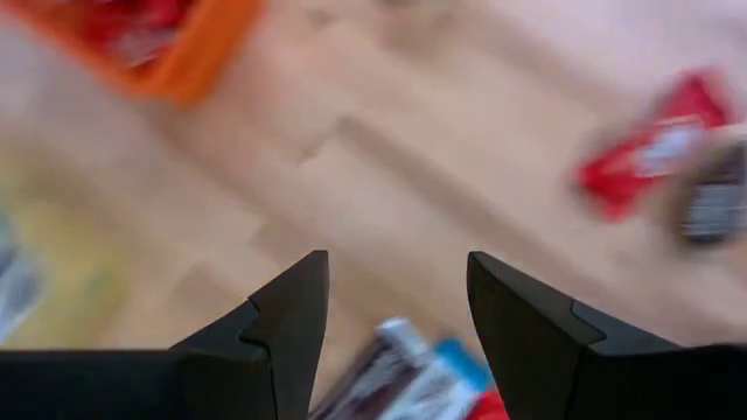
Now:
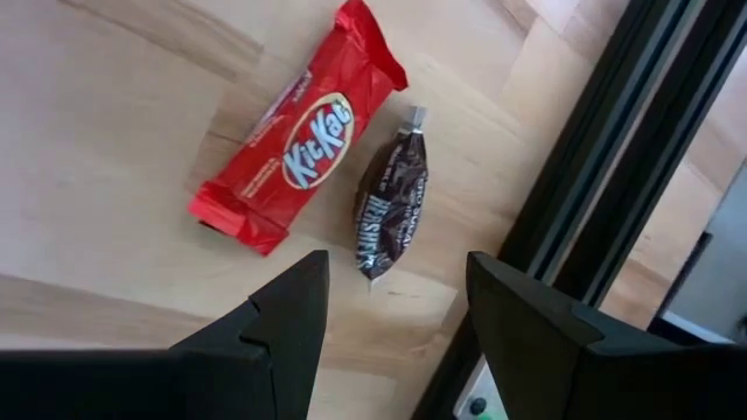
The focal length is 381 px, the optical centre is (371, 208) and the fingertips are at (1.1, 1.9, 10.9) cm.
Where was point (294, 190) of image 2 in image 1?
[637, 177]
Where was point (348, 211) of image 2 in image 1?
[671, 205]
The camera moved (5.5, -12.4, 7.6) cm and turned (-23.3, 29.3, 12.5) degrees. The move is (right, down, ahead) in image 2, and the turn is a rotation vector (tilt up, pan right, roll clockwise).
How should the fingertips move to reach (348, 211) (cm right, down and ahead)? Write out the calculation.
Same point in image 1: (671, 205)
Lens distortion: small
With the camera's turn undone = (671, 205) rotated by (23.3, -29.3, -12.5) degrees = (423, 17)
Parallax in y = 17 - 211 = -194 px
Pixels from centre = 17 - 208 = -191 px
Depth = (focal length * move down - pixels from centre * move ahead) / parallax = (381 * (-12.4) - (-191) * 7.6) / (-194) = (-4724.4 - (-1451.6)) / (-194) = -3272.8 / (-194) = 16.9 cm
Right of the camera = (x - centre x) * depth / focal length = (348 - 371) * 16.9 / 381 = -1.0 cm
Down from the camera = (y - centre y) * depth / focal length = (211 - 208) * 16.9 / 381 = 0.1 cm
Offset = (right, down, depth) - fingertips = (-1.0, 0.1, 16.9) - (1.1, 1.9, 10.9) = (-2.1, -1.8, 6.0) cm
Between the fingers? no
